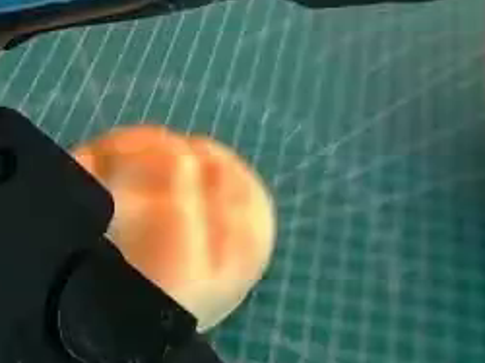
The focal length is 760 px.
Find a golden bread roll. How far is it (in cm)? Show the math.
Pixel: (194, 210)
Edge pixels: (109, 134), (256, 281)
Size in pixels = sqrt((256 - 109)^2 + (281 - 134)^2) = 208 px
True size: about 6.7 cm
Distance from the camera = focal length * true size / size in pixels = 760 * 6.7 / 208 = 24.5 cm
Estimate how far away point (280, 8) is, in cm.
36.5
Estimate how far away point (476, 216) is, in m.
0.294
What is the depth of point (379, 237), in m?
0.280
